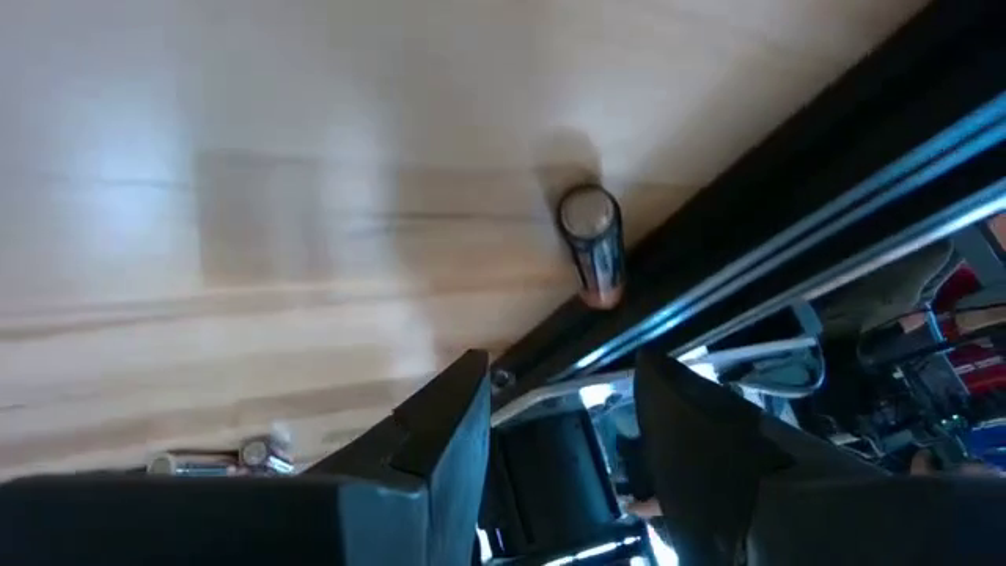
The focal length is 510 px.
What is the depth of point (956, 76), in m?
0.085
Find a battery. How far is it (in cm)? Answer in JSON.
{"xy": [588, 213], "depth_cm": 11.1}
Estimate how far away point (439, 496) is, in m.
0.064
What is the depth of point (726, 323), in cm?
16.2
